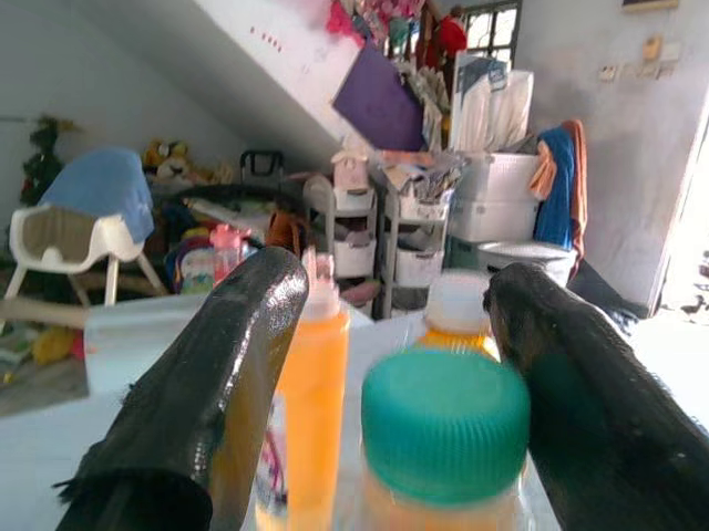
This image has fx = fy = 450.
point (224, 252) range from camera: 110.8 cm
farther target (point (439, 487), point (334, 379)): Point (334, 379)
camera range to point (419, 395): 7.9 cm
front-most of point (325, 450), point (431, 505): Point (431, 505)
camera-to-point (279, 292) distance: 8.2 cm
